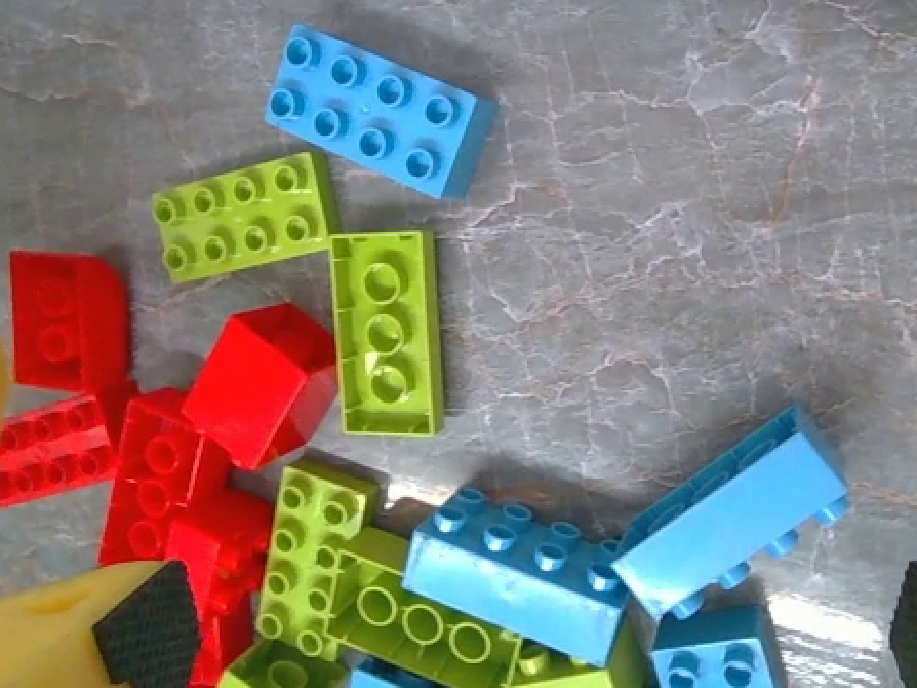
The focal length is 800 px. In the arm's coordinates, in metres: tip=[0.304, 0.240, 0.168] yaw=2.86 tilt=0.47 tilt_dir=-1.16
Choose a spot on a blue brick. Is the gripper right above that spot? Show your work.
Blue brick: pixel (374, 111)
Spot straight below the gripper: (700, 367)
Gap right in the image: about -0.094 m
Gap up in the image: about 0.075 m
Image right, in the arm's axes = (cos(yaw), sin(yaw)) = (cos(2.86), sin(2.86)) = (-0.961, 0.278)
Image up, in the arm's axes = (-sin(yaw), cos(yaw)) = (-0.278, -0.961)
Move = gap right * image right + gap up * image up = -0.094 * (-0.961, 0.278) + 0.075 * (-0.278, -0.961) = (0.069, -0.098) m
Target = tip + move = (0.304, 0.240) + (0.069, -0.098) = (0.373, 0.142) m
Distance to move = sqrt(0.069^2 + (-0.098)^2) = 0.120 m
Lined up (within 0.02 m)? 0.120 >= 0.02, so no
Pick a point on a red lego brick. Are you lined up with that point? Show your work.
Red lego brick: pixel (68, 296)
Spot straight below the gripper: (700, 367)
Gap right in the image: about -0.212 m
Gap up in the image: about 0.017 m
Image right, in the arm's axes = (cos(yaw), sin(yaw)) = (cos(2.86), sin(2.86)) = (-0.961, 0.278)
Image up, in the arm's axes = (-sin(yaw), cos(yaw)) = (-0.278, -0.961)
Move = gap right * image right + gap up * image up = -0.212 * (-0.961, 0.278) + 0.017 * (-0.278, -0.961) = (0.199, -0.075) m
Target = tip + move = (0.304, 0.240) + (0.199, -0.075) = (0.503, 0.165) m
Distance to move = sqrt(0.199^2 + (-0.075)^2) = 0.213 m
Lined up (within 0.02 m)? 0.213 >= 0.02, so no
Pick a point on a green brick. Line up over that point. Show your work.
Green brick: pixel (259, 214)
Spot straight below the gripper: (700, 367)
Gap right in the image: about -0.142 m
Gap up in the image: about 0.044 m
Image right, in the arm's axes = (cos(yaw), sin(yaw)) = (cos(2.86), sin(2.86)) = (-0.961, 0.278)
Image up, in the arm's axes = (-sin(yaw), cos(yaw)) = (-0.278, -0.961)
Move = gap right * image right + gap up * image up = -0.142 * (-0.961, 0.278) + 0.044 * (-0.278, -0.961) = (0.124, -0.082) m
Target = tip + move = (0.304, 0.240) + (0.124, -0.082) = (0.428, 0.158) m
Distance to move = sqrt(0.124^2 + (-0.082)^2) = 0.149 m
Lined up before moving (within 0.02 m)? 0.149 >= 0.02, so no
